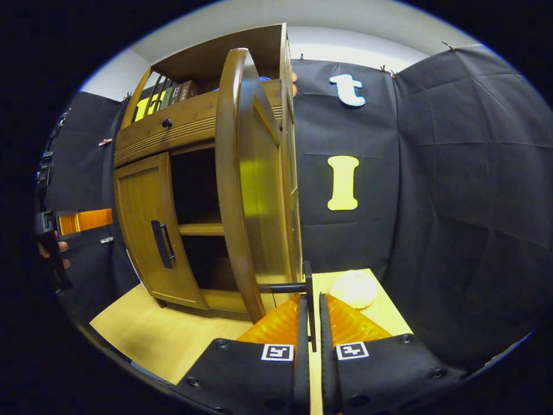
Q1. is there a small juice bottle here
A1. No.

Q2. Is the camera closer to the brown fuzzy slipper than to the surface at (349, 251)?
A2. I don't see a brown fuzzy slipper.

